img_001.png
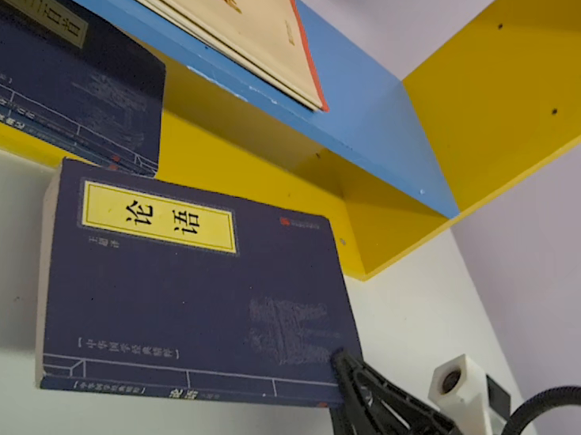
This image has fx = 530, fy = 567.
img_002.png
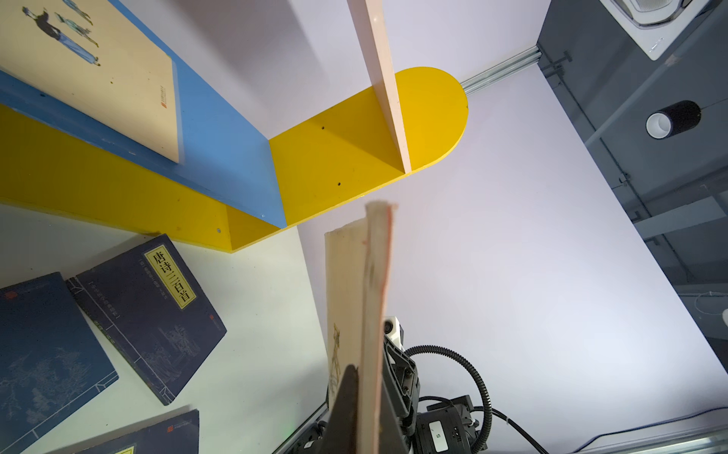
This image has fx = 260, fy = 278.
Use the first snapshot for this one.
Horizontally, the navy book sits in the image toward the left.
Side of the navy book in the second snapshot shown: left.
